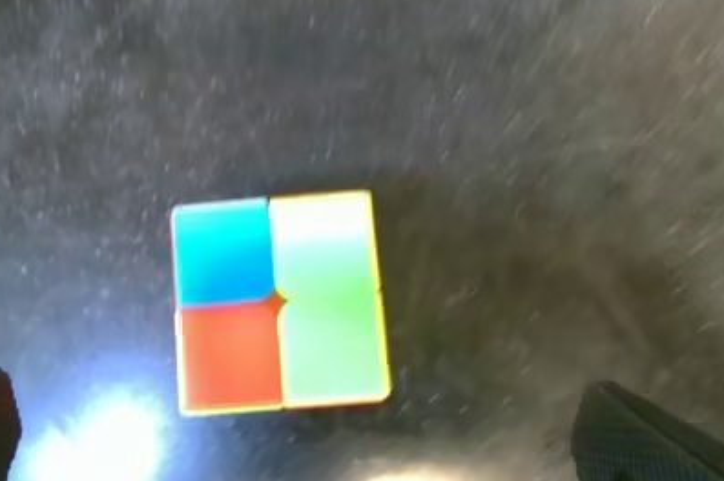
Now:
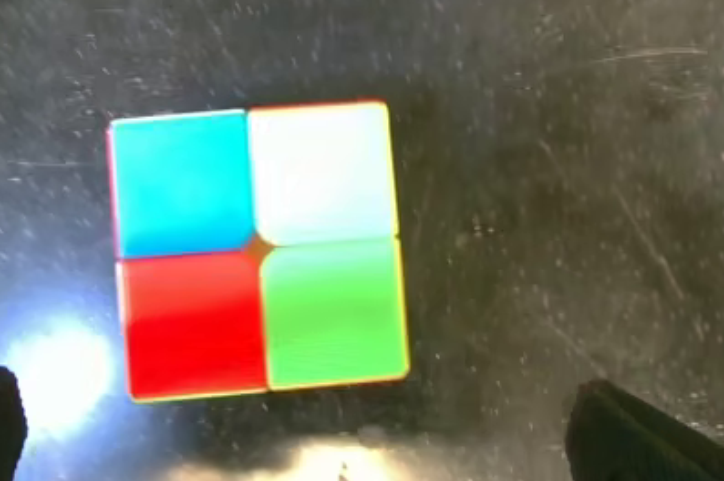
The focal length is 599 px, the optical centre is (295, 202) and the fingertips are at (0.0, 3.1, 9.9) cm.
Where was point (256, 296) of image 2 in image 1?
[274, 335]
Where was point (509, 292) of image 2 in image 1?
[493, 344]
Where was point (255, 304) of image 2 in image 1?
[274, 341]
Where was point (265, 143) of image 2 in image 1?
[281, 223]
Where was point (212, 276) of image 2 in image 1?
[243, 321]
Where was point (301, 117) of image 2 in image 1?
[307, 203]
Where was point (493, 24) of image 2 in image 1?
[471, 125]
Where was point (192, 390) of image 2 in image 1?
[228, 405]
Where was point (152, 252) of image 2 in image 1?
[201, 303]
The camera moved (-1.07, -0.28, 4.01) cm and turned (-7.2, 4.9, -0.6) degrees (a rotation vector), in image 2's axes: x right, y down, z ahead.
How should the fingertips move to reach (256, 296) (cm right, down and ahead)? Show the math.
Match in image 1: (274, 335)
Lens distortion: small
Corrected for the turn = (274, 335) rotated by (7.2, -4.9, 0.6) degrees = (222, 258)
Disparity in y = 258 - 296 = -38 px
Pixels from centre = 258 - 202 = 56 px
Depth = (focal length · move down - pixels from centre · move ahead) / disparity = (599 · (-0.28) - 56 · 4.01) / (-38) = (-167.72 - 224.56) / (-38) = -392.28 / (-38) = 10.3 cm
Right of the camera = (x - centre x) · depth / focal length = (256 - 295) · 10.3 / 599 = -0.7 cm
Down from the camera = (y - centre y) · depth / focal length = (296 - 202) · 10.3 / 599 = 1.6 cm
From the fingertips = (right, down, depth) - fingertips = (-0.7, 1.6, 10.3) - (0.0, 3.1, 9.9) = (-0.7, -1.5, 0.4) cm
Is that point where the fingertips would close? maybe
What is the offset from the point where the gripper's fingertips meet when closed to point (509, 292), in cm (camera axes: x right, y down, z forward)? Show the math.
Match in image 1: (493, 344)
Lens distortion: small
Corrected for the turn = (493, 344) rotated by (7.2, -4.9, 0.6) degrees = (433, 266)
Disparity in x = 433 - 509 = -76 px
Pixels from centre = 433 - 295 = 138 px
Depth = (focal length · move right - pixels from centre · move ahead) / disparity = (599 · (-1.07) - 138 · 4.01) / (-76) = (-640.93 - 553.38) / (-76) = -1194.31 / (-76) = 15.7 cm
Right of the camera = (x - centre x) · depth / focal length = (509 - 295) · 15.7 / 599 = 5.6 cm
Down from the camera = (y - centre y) · depth / focal length = (292 - 202) · 15.7 / 599 = 2.4 cm
From the fingertips = (right, down, depth) - fingertips = (5.6, 2.4, 15.7) - (0.0, 3.1, 9.9) = (5.6, -0.7, 5.8) cm
Is that point where the fingertips would close? no
